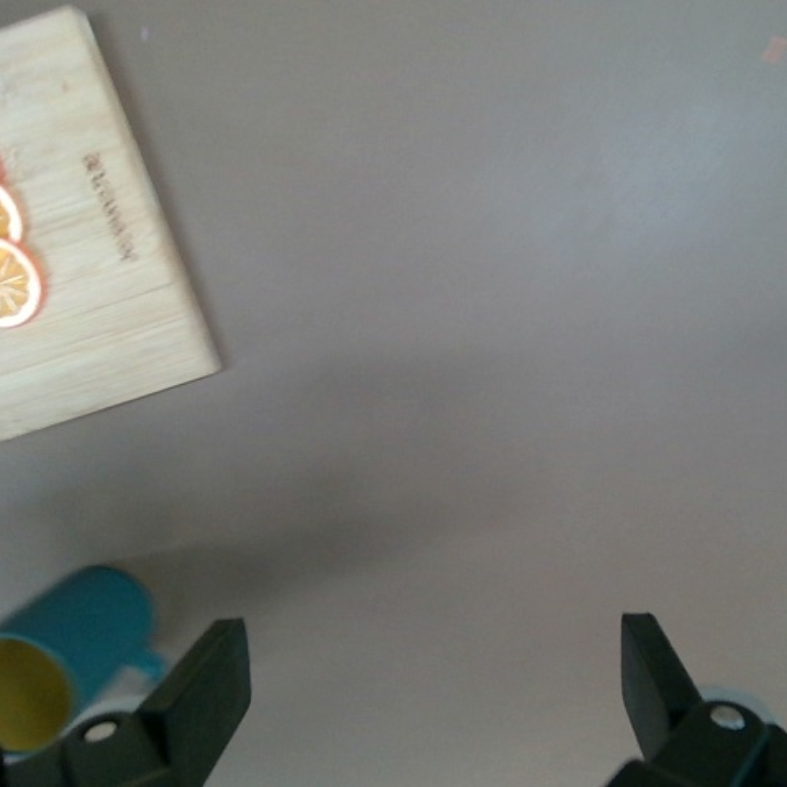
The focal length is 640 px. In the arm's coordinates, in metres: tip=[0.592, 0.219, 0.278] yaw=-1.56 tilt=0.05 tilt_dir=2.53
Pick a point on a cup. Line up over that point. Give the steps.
Cup: at (27, 676)
Going straight down, the gripper lands at: (470, 418)
Gap right in the picture ≈ -0.302 m
Gap up in the picture ≈ -0.165 m
Picture right, in the arm's axes = (cos(yaw), sin(yaw)) = (cos(-1.56), sin(-1.56)) = (0.011, -1.000)
Picture up, in the arm's axes = (-sin(yaw), cos(yaw)) = (1.000, 0.011)
Move = gap right × picture right + gap up × picture up = -0.302 × (0.011, -1.000) + (-0.165) × (1.000, 0.011) = (-0.168, 0.300) m
Target = tip + move = (0.592, 0.219) + (-0.168, 0.300) = (0.424, 0.519) m
Length of the move = √((-0.168)² + 0.300²) = 0.344 m
Lined up before the move (within 0.02 m)? 0.344 ≥ 0.02, so no
